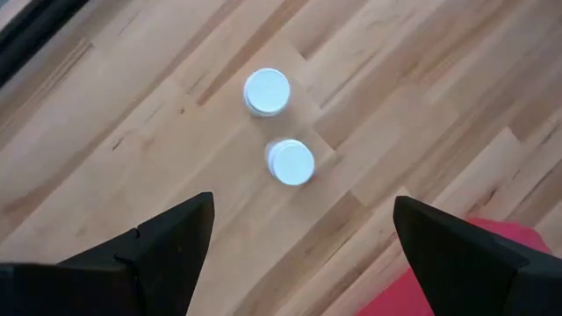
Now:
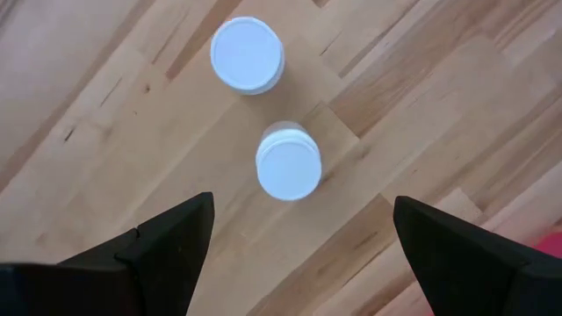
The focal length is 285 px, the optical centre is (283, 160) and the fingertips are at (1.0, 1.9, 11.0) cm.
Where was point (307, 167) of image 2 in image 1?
[306, 164]
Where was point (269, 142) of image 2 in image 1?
[280, 147]
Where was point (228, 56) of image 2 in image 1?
[258, 91]
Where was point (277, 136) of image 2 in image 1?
[284, 143]
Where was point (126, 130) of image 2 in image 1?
[163, 141]
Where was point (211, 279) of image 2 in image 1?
[219, 262]
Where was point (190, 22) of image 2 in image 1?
[217, 66]
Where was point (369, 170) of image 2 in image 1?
[341, 174]
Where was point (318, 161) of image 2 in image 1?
[312, 159]
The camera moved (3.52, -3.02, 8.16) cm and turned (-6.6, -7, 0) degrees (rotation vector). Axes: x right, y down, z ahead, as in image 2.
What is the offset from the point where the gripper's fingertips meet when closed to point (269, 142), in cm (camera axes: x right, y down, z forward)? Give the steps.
In image 1: (280, 147)
Lens distortion: small
Without the rotation = (280, 147) rotated by (6.6, 7, 0) degrees = (315, 114)
Disparity in x = 315 - 269 = 46 px
Pixels from centre = 315 - 283 = 32 px
Depth = (focal length * move right - pixels from centre * move ahead) / disparity = (285 * 3.52 - 32 * 8.16) / 46 = (1003.2 - 261.12) / 46 = 742.08 / 46 = 16.1 cm
Right of the camera = (x - centre x) * depth / focal length = (269 - 283) * 16.1 / 285 = -0.8 cm
Down from the camera = (y - centre y) * depth / focal length = (142 - 160) * 16.1 / 285 = -1.0 cm
Offset = (right, down, depth) - fingertips = (-0.8, -1.0, 16.1) - (1.0, 1.9, 11.0) = (-1.8, -2.9, 5.1) cm
Is that point where the fingertips would close? no
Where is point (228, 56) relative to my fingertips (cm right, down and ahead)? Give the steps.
In image 1: (258, 91)
Lens distortion: small
Without the rotation = (258, 91) rotated by (6.6, 7, 0) degrees = (293, 55)
Disparity in x = 293 - 228 = 65 px
Pixels from centre = 293 - 283 = 10 px
Depth = (focal length * move right - pixels from centre * move ahead) / disparity = (285 * 3.52 - 10 * 8.16) / 65 = (1003.2 - 81.6) / 65 = 921.6 / 65 = 14.2 cm
Right of the camera = (x - centre x) * depth / focal length = (228 - 283) * 14.2 / 285 = -2.7 cm
Down from the camera = (y - centre y) * depth / focal length = (56 - 160) * 14.2 / 285 = -5.2 cm
Offset = (right, down, depth) - fingertips = (-2.7, -5.2, 14.2) - (1.0, 1.9, 11.0) = (-3.7, -7.1, 3.2) cm
Is that point where the fingertips would close? no
